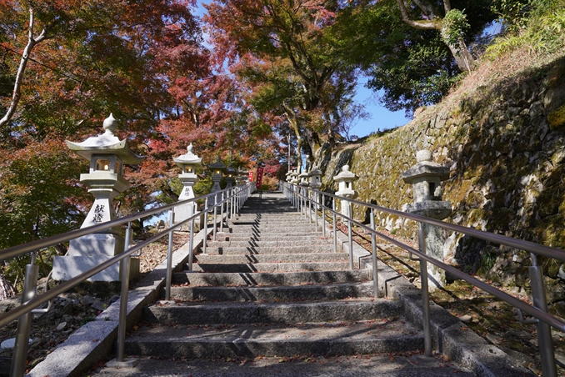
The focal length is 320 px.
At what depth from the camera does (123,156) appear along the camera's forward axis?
4.58 m

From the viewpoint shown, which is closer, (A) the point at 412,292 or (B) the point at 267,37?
(A) the point at 412,292

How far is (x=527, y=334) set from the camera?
2705 millimetres

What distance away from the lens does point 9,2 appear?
20.3 ft

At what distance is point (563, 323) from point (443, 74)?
33.8 ft

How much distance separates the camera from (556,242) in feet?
10.7

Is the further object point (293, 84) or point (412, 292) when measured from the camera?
point (293, 84)

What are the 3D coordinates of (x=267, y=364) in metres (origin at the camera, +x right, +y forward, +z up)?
(-0.11, 2.35, -1.31)

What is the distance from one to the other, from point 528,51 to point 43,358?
7.65m

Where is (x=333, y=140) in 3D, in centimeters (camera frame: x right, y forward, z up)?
(255, 1569, 238)

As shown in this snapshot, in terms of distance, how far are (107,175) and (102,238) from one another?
2.91 feet

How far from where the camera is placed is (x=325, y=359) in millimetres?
2418

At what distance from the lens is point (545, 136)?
418cm

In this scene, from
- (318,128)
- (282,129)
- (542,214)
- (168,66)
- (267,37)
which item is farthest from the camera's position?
(282,129)

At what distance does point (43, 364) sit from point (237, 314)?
4.86 ft

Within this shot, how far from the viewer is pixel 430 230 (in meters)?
3.96

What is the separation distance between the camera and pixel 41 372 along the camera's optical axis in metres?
1.98

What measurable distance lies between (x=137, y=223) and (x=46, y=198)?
19.7 feet

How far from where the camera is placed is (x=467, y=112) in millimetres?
6154

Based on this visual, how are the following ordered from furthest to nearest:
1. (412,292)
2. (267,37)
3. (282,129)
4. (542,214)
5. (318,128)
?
(282,129), (318,128), (267,37), (542,214), (412,292)

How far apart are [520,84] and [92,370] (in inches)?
252

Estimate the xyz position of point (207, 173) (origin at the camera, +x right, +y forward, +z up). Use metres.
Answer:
(-3.41, 14.27, 0.70)

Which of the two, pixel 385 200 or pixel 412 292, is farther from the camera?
pixel 385 200
